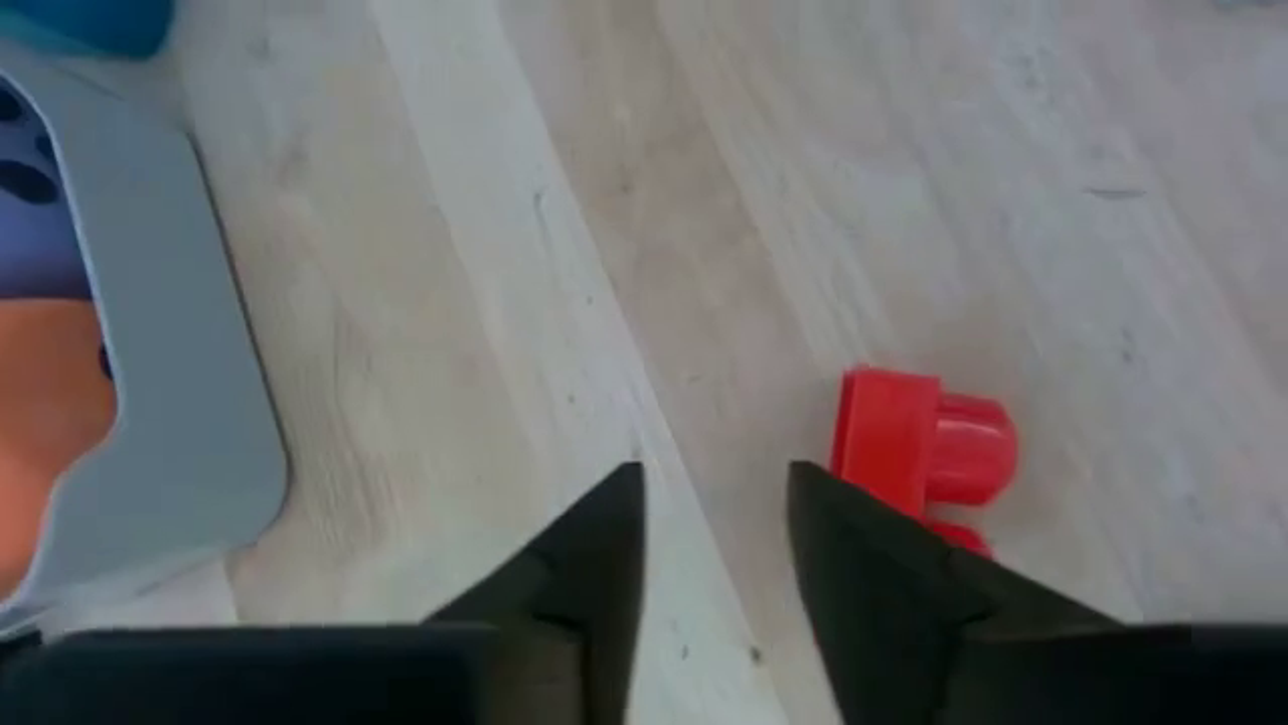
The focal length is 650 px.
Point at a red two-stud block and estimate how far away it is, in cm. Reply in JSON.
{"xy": [922, 444], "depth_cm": 13.6}
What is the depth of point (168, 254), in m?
0.23
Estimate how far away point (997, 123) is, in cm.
17.1
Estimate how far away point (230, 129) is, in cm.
26.3
